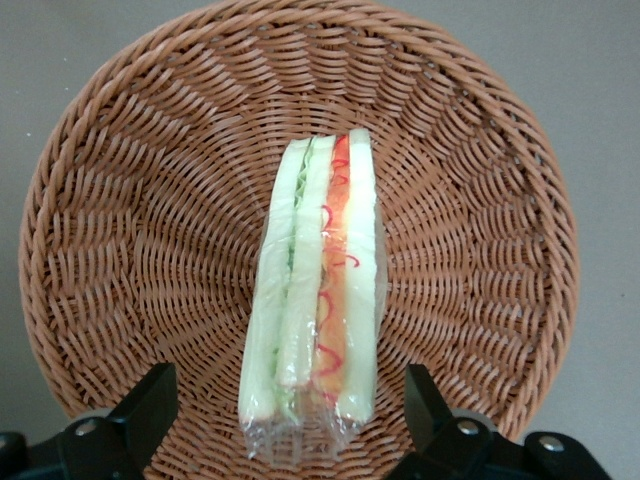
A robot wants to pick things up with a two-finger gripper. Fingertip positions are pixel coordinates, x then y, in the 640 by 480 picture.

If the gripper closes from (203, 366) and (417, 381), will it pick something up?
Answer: Yes

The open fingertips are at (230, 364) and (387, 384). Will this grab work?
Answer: Yes

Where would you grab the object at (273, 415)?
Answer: [[215, 325], [412, 337]]

